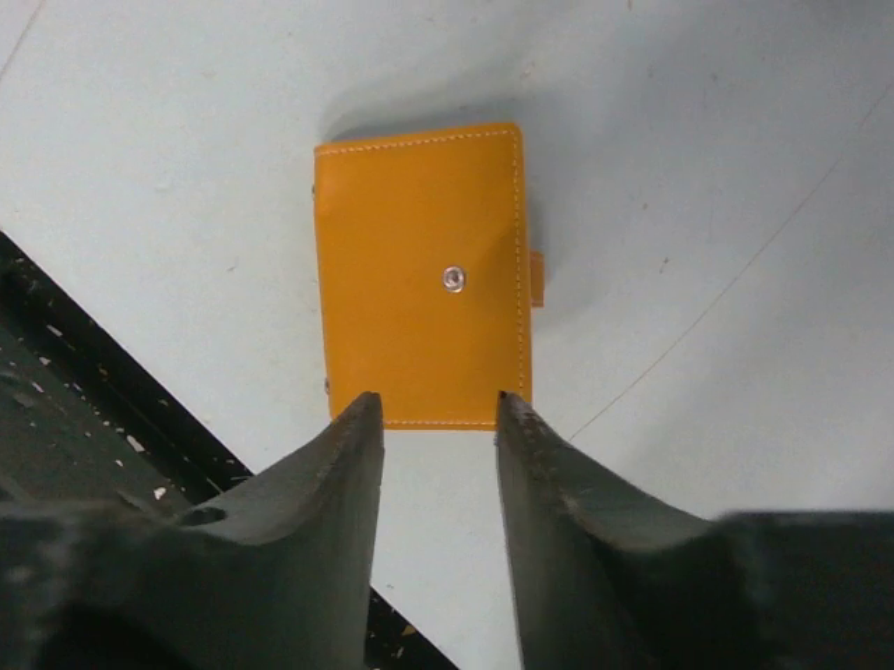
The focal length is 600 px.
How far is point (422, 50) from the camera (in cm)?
23.3
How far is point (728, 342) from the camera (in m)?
0.270
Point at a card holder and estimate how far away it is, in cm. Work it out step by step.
Location: (425, 272)
Edges: (420, 133), (441, 429)
Span in pixels = √((441 − 420)² + (429 − 133)²) = 297 px
Actual span ≈ 10.2 cm
Depth = focal length × actual span ÷ span in pixels = 600 × 10.2 ÷ 297 = 20.6 cm
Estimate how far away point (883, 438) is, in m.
0.291
